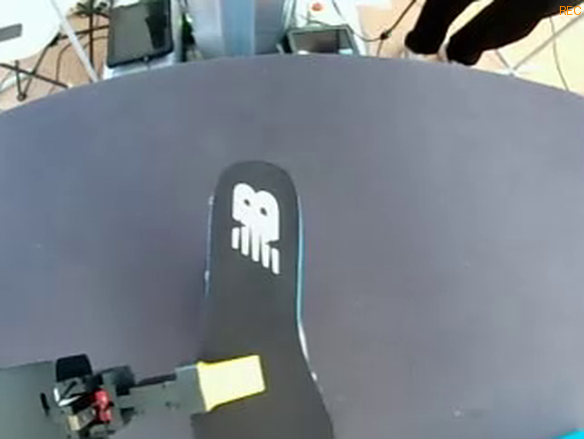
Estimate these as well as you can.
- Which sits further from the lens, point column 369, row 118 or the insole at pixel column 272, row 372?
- point column 369, row 118
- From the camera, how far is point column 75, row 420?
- 5.7 in
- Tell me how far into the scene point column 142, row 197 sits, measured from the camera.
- 19.0 in
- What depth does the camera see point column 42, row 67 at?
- 52.0 in
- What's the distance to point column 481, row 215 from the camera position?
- 20.7 in
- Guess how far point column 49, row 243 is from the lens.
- 18.0 in
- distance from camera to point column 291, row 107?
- 20.7 in
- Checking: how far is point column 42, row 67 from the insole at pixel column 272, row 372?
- 67.7 in
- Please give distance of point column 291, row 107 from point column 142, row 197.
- 9.2 in
